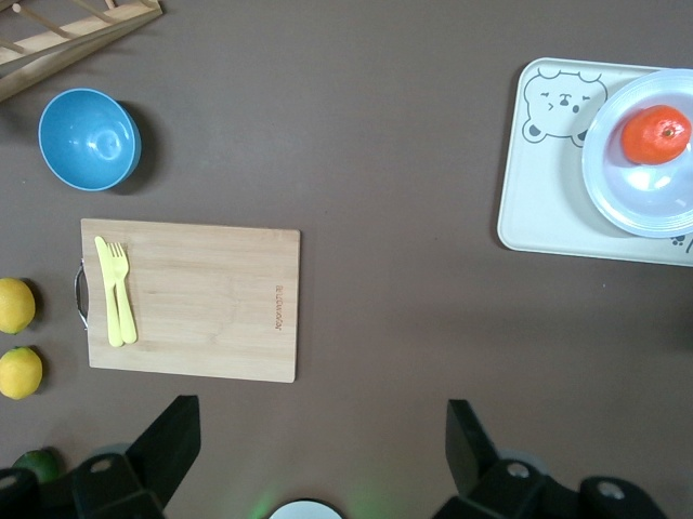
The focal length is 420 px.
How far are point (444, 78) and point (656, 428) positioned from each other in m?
0.635

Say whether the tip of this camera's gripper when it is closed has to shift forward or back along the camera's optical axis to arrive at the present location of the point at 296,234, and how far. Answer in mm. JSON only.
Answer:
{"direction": "forward", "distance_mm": 451}

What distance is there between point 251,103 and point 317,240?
0.218m

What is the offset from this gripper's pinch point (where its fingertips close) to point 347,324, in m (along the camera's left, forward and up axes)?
(-0.006, 0.485, -0.032)

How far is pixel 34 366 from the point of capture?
2.147ft

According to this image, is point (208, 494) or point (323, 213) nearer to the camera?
point (323, 213)

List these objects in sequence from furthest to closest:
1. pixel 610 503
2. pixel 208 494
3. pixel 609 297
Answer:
pixel 208 494 → pixel 609 297 → pixel 610 503

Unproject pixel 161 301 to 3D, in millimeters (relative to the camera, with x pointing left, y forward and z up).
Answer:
(288, 640, -57)

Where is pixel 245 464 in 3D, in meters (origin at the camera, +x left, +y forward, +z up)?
(0.175, 0.698, -0.336)

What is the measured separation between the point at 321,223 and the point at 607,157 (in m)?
0.421

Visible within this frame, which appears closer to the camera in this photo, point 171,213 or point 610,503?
point 610,503

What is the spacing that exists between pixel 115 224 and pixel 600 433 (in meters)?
0.821

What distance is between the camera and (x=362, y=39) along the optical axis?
578 millimetres

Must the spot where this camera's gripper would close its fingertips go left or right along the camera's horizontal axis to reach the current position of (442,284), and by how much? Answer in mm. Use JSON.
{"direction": "right", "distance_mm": 150}

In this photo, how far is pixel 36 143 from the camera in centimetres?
61.8

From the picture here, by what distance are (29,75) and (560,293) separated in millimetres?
823

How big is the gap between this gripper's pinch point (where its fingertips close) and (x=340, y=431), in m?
0.559

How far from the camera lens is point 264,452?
0.693m

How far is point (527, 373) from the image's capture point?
2.140 feet

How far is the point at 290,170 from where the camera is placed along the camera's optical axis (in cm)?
61.2

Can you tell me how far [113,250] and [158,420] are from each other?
22.85 inches

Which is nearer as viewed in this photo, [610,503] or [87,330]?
[610,503]

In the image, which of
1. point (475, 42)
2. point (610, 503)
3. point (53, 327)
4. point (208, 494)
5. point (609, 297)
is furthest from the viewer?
point (208, 494)

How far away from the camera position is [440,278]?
2.074ft

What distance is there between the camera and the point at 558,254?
0.619 meters

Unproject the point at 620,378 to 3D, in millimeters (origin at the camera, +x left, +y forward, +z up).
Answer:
(-422, 648, -179)

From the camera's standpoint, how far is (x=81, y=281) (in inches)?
25.60
